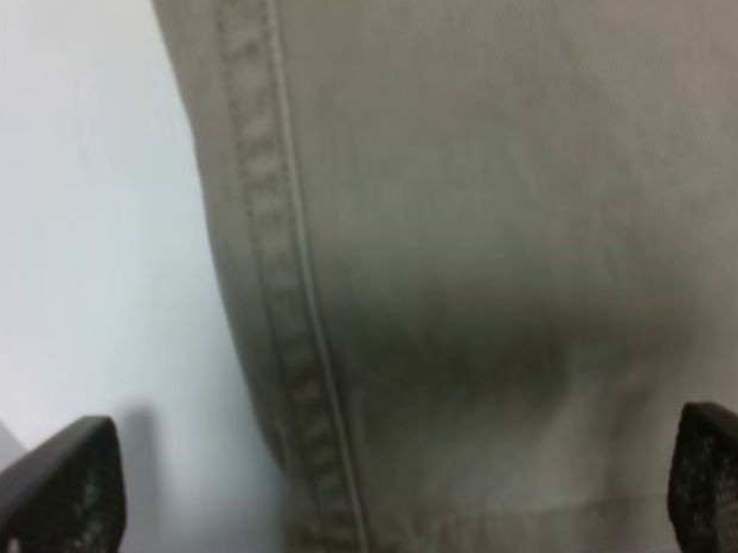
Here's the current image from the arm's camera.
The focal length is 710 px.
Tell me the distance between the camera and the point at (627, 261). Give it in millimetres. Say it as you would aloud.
One hundred twenty-nine millimetres.

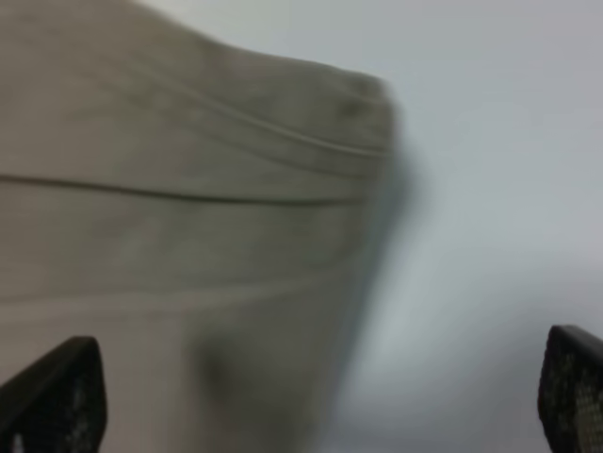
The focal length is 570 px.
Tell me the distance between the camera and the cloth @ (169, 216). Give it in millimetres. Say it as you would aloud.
Two hundred thirty-seven millimetres.

